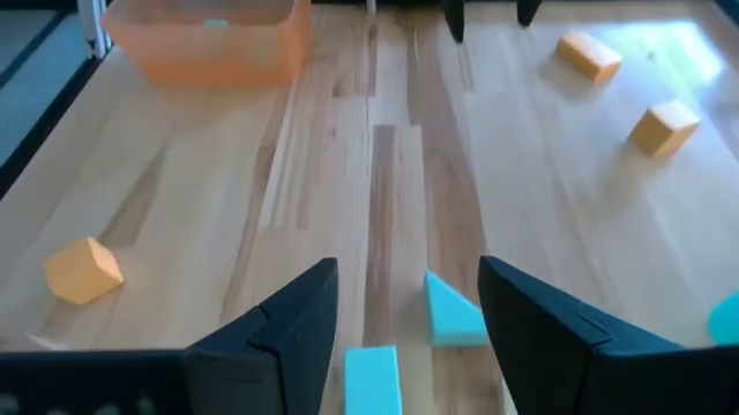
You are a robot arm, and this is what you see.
Input: What is the distance between the camera and the teal block seen at column 372, row 378?
A. 93mm
B. 436mm
C. 201mm
Output: C.
Input: alignment move for the teal block seen at column 372, row 378?
A. 13mm to the left and 102mm down
B. 13mm to the left and 102mm up
Output: A.
Input: By how much, and which way, is the teal wedge seen at column 453, row 311 off to the side of the gripper?
A. 34mm to the right
B. 34mm to the left
Output: A.
Input: So how far away from us is the teal wedge seen at column 453, row 311 in this picture?
A. 222mm
B. 116mm
Output: A.
